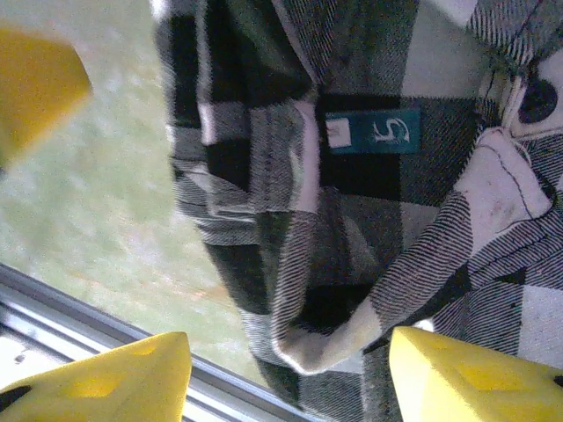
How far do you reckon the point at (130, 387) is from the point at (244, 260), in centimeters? ~8.7 cm
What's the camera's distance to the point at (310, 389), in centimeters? That's 18.1 cm.
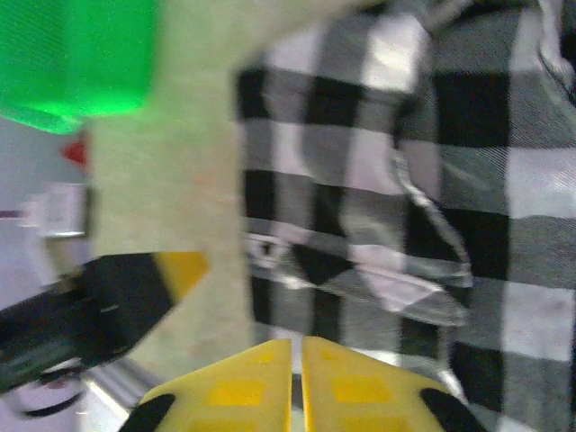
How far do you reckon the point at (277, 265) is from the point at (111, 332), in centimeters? ~12.4 cm
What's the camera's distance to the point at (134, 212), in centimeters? That's 46.3 cm.
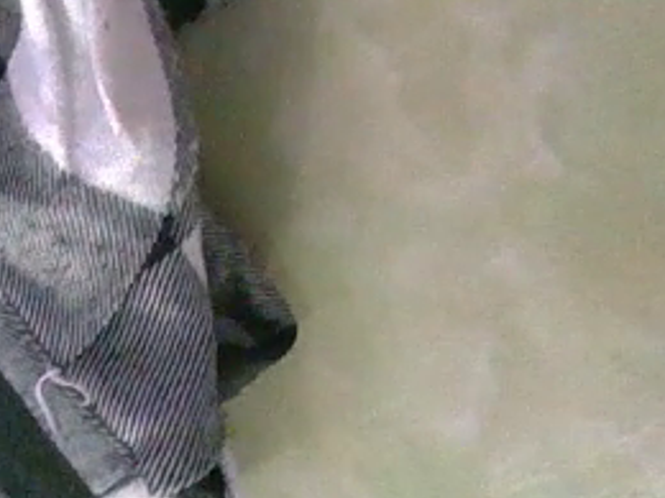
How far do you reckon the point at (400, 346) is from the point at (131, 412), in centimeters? ~5.3 cm
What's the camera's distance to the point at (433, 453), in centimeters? That's 19.1 cm.
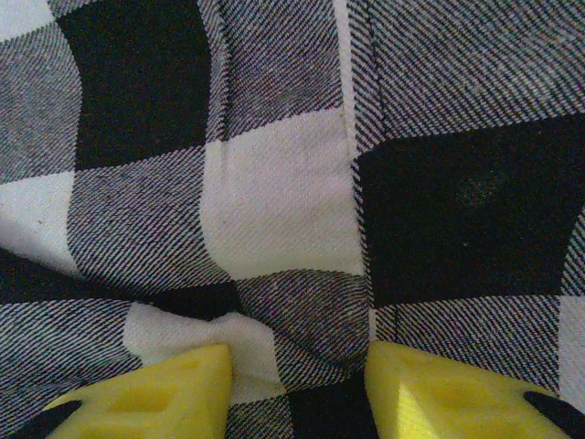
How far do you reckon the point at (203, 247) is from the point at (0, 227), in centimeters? ~6.3 cm
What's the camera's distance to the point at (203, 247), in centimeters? That's 9.0 cm.
